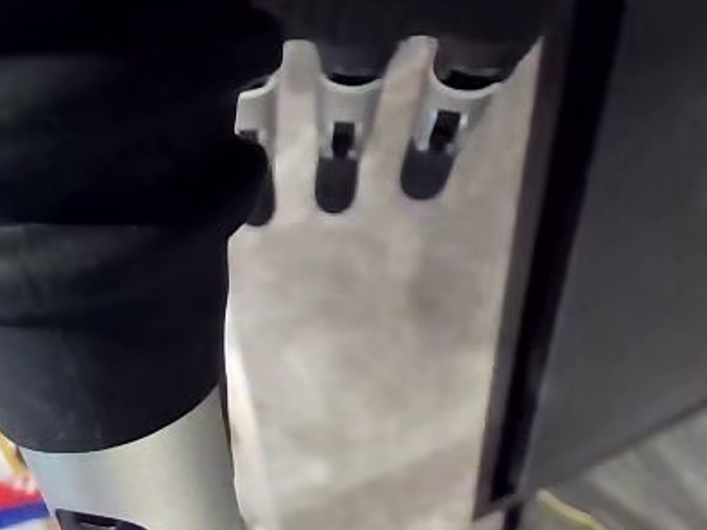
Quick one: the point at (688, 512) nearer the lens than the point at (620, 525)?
yes
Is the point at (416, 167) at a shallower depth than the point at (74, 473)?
no
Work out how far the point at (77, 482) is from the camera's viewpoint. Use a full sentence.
The camera is separated from the point at (77, 482) by 6.3 centimeters.
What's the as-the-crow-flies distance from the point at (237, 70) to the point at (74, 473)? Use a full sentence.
The segment joining the point at (237, 70) and the point at (74, 473) has a length of 5.2 centimeters.
